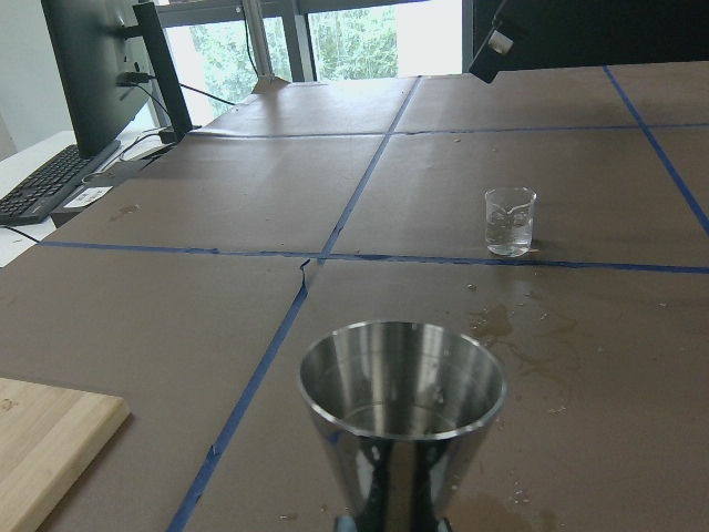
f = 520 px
In this image, the depth of point (154, 422) is roughly 39 cm.
Point (221, 221) appears at a camera distance of 68 cm.
Taking depth into account, point (392, 495) and point (221, 221) are 56 cm apart.
The distance between the lens and point (294, 248) is 59 cm.
Out of point (410, 130) and point (392, 495), the one further from the camera is point (410, 130).
The distance between the lens and point (112, 214) is 73 cm.
As the crow flies, point (154, 422) to point (371, 109) is 80 cm.
